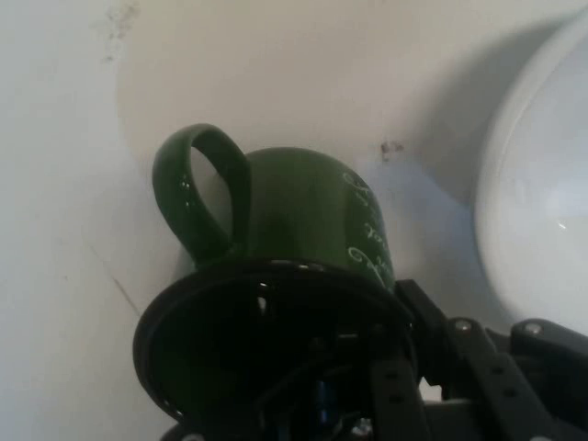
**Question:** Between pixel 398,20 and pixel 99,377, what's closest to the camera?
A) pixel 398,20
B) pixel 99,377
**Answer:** A

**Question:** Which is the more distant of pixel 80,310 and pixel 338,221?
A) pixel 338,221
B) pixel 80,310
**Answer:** B

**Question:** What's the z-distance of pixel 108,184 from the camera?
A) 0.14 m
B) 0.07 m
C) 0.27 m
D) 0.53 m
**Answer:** C

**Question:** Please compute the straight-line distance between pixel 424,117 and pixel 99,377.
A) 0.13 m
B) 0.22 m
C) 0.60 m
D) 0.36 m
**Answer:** B

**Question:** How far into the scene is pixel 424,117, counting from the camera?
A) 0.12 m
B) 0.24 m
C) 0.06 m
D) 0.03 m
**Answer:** B

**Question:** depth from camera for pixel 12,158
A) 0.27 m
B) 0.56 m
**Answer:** A

